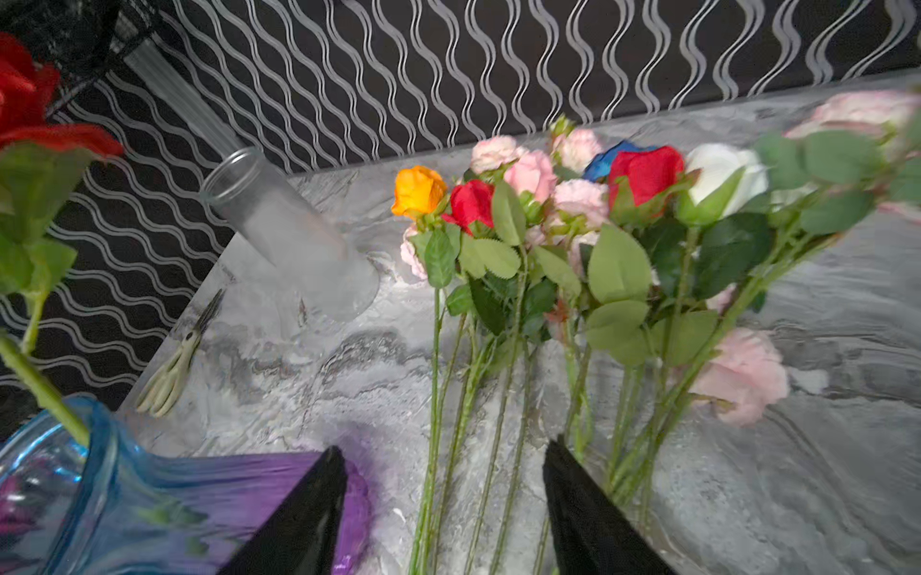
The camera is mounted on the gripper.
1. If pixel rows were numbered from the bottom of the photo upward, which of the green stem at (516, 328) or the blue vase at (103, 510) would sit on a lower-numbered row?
The blue vase.
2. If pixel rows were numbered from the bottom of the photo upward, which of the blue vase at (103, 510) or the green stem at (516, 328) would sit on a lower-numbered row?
The blue vase.
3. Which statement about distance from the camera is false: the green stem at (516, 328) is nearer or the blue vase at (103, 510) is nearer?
The green stem is nearer.
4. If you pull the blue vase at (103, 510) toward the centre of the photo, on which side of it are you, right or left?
Right.
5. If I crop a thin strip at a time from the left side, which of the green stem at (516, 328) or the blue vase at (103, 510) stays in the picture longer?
The green stem.
